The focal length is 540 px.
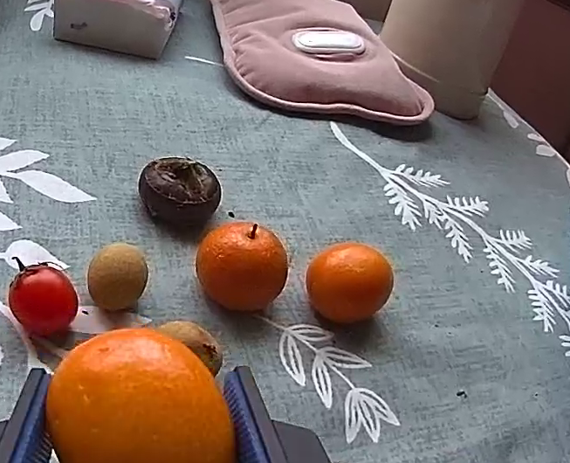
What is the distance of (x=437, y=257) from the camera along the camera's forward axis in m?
0.31

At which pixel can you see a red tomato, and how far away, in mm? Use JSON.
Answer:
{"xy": [43, 298], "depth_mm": 186}

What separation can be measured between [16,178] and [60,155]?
31mm

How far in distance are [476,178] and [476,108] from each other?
13.7cm

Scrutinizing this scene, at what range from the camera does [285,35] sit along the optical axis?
43.1 centimetres

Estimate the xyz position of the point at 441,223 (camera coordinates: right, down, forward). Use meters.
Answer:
(0.102, -0.006, 0.340)

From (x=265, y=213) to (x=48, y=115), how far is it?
0.14m

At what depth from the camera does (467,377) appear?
25.0cm

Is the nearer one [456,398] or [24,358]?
[24,358]

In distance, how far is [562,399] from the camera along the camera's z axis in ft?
0.85

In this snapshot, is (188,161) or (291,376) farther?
(188,161)

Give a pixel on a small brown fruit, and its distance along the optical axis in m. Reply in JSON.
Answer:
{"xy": [117, 276], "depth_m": 0.207}

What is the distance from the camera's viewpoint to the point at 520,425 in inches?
9.29

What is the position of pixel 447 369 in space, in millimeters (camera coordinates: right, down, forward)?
(82, 65, 249)

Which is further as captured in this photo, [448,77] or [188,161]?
[448,77]

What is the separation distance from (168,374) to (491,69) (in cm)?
49.3

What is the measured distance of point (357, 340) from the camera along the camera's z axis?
246mm

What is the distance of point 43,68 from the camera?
335mm

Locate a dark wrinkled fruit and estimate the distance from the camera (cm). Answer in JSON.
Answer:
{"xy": [181, 189], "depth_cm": 25.8}

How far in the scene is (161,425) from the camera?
91 millimetres
